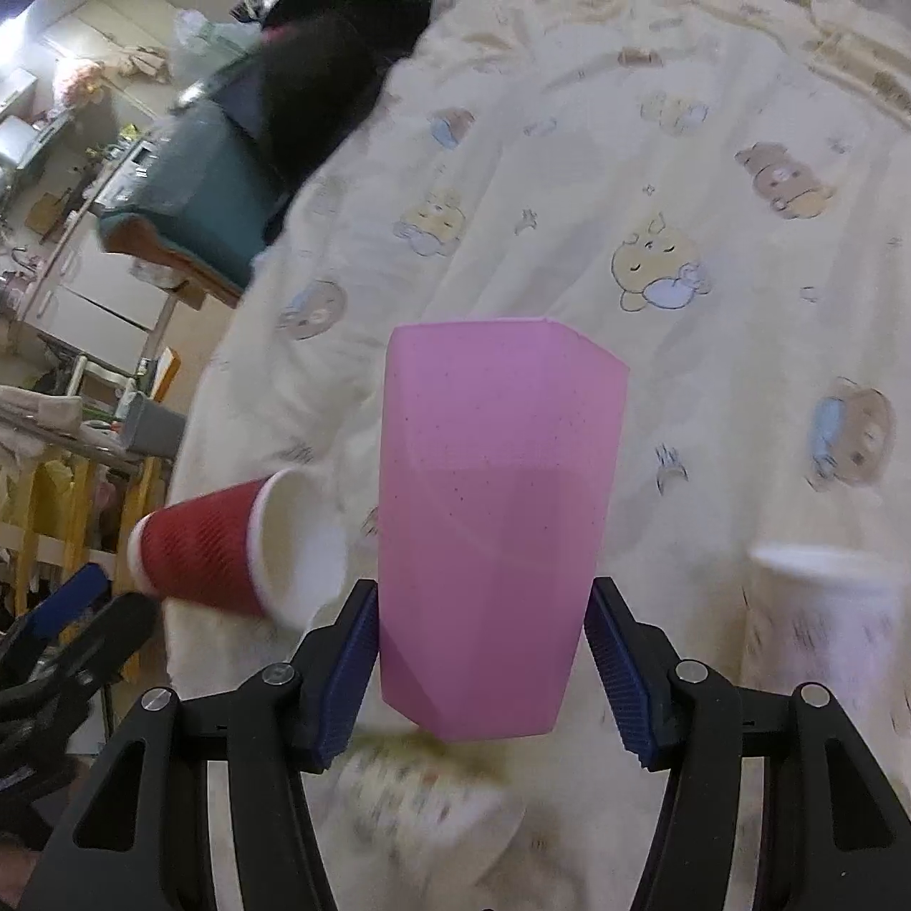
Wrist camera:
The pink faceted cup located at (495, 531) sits 3.5 inches from the camera.
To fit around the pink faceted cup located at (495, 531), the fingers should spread 2.0 inches.
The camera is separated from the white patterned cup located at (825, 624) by 4.0 inches.
